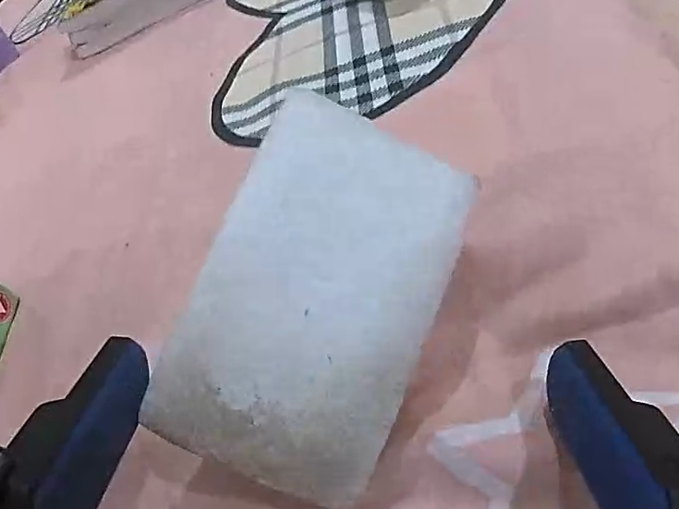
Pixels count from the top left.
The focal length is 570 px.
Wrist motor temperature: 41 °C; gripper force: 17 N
Query: Width of the white foam block at [332, 294] greater than 20 mm?
Result: yes
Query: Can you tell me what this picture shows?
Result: A white, slightly dirty rectangular block lies on pink fabric with a plaid design, with two dark blue and black gripper fingers at the lower corners.
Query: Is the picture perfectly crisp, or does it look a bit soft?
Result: A bit soft and grainy.
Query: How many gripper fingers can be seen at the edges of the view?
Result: Two gripper fingers are visible.
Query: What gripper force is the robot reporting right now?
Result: The gripper force is 17 N.
Query: In this picture, how far from the camera is the white foam block at [332, 294]? In mm, please. Answer in a sentence.
Result: Measured from the camera, the white foam block at [332, 294] is 114 mm away.
